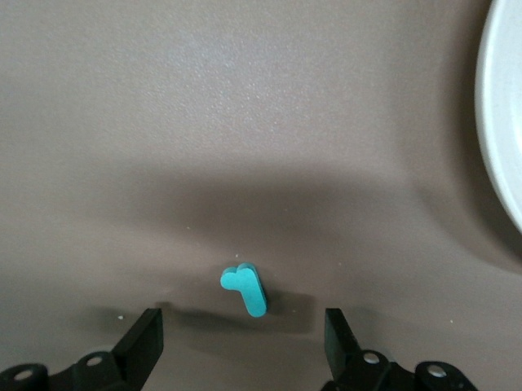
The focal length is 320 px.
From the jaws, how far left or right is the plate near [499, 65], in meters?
right by 0.104 meters
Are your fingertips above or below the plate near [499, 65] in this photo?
below
